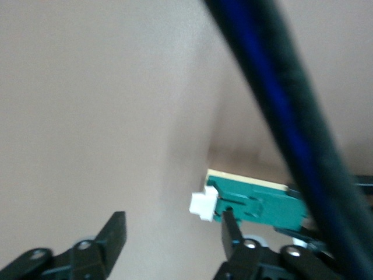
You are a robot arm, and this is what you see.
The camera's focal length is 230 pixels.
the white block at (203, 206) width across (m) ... 0.029
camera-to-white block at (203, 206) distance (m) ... 0.256
